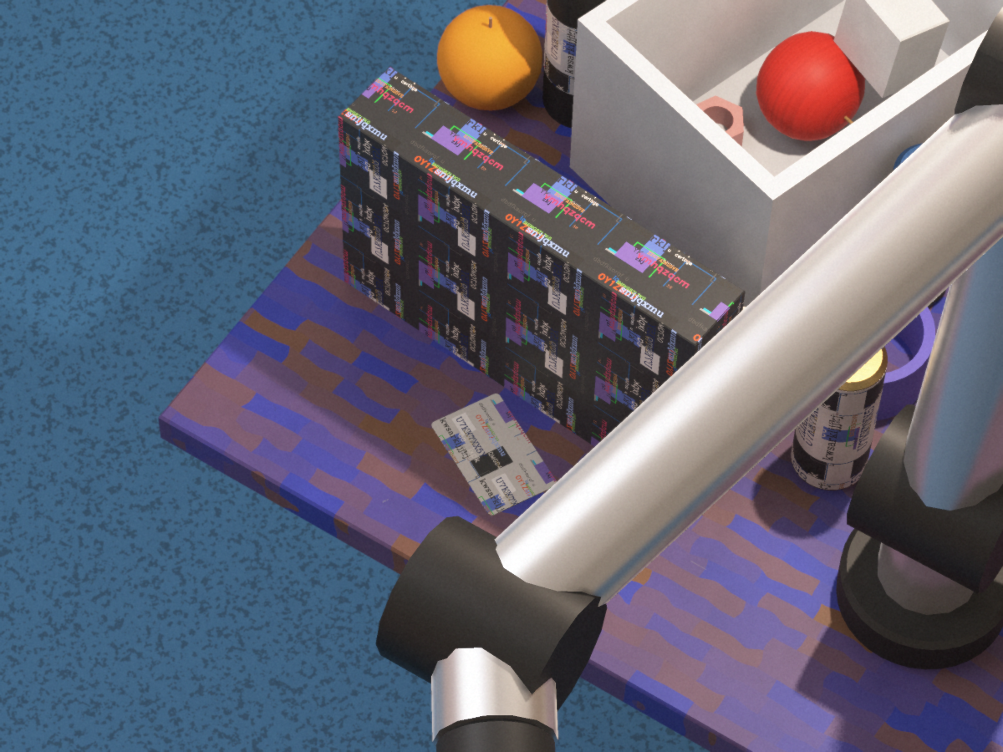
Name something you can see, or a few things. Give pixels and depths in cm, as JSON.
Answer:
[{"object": "box", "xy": [516, 261], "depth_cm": 225.2}]

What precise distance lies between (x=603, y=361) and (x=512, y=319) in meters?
0.08

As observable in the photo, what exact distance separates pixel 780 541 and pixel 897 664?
120 millimetres

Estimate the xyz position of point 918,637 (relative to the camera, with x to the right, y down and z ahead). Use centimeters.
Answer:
(27.5, 17.3, 224.2)

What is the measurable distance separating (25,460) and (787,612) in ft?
4.24

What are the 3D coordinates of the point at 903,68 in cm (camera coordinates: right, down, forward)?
(28.6, -21.9, 241.9)

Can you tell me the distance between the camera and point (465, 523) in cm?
190.0

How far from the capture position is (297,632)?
3.29 m

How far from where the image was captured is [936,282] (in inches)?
74.06

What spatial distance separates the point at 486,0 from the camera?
373.1 centimetres

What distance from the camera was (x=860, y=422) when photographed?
227.2cm

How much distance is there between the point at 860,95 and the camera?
8.103ft

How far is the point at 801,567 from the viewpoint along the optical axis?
231.0 centimetres

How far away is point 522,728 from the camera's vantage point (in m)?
1.83

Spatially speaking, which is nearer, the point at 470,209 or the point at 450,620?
the point at 450,620

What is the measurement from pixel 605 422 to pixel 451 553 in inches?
18.58

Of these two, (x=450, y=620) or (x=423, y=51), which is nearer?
(x=450, y=620)

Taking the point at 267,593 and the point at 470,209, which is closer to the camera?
the point at 470,209
